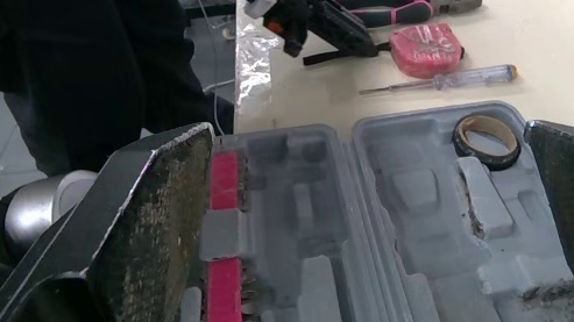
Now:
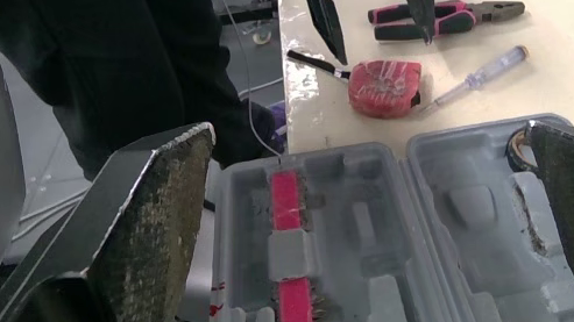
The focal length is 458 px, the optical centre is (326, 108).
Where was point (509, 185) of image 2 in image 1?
[453, 170]
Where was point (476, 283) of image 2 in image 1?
[413, 265]
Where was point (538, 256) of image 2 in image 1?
[477, 239]
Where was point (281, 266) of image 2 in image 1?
[212, 246]
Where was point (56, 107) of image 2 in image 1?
[7, 94]
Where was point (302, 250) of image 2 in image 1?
[235, 230]
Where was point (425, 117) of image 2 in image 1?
[374, 101]
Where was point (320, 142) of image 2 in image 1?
[267, 124]
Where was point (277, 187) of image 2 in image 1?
[216, 167]
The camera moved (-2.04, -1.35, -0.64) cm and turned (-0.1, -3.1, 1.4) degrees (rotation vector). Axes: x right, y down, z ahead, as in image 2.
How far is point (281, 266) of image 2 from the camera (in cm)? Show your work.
Same point in image 1: (212, 246)
Lens distortion: small
Without the rotation = (212, 246) rotated by (0.1, 3.1, -1.4) degrees = (241, 246)
Shift in x = 241 - 281 = -40 px
Pixels from centre = 241 - 326 = -85 px
Depth = (focal length · move right - pixels from centre · move ahead) / shift = (458 · (-2.04) - (-85) · (-0.64)) / (-40) = (-934.32 - 54.4) / (-40) = -988.72 / (-40) = 24.7 cm
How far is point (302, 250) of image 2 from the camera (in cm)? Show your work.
Same point in image 1: (235, 230)
Lens distortion: small
Without the rotation = (235, 230) rotated by (0.1, 3.1, -1.4) degrees = (263, 230)
Shift in x = 263 - 302 = -39 px
Pixels from centre = 263 - 326 = -63 px
Depth = (focal length · move right - pixels from centre · move ahead) / shift = (458 · (-2.04) - (-63) · (-0.64)) / (-39) = (-934.32 - 40.32) / (-39) = -974.64 / (-39) = 25.0 cm
